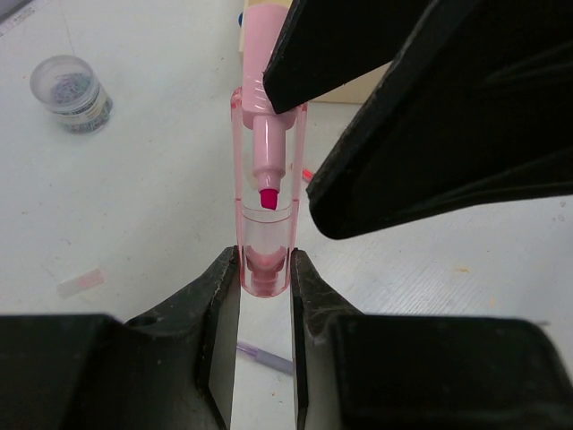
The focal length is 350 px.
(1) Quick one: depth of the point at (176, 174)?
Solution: 36 cm.
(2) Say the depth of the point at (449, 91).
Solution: 5 cm.
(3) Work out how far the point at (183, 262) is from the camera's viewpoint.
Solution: 34 cm.
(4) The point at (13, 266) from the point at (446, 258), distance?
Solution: 42 cm.
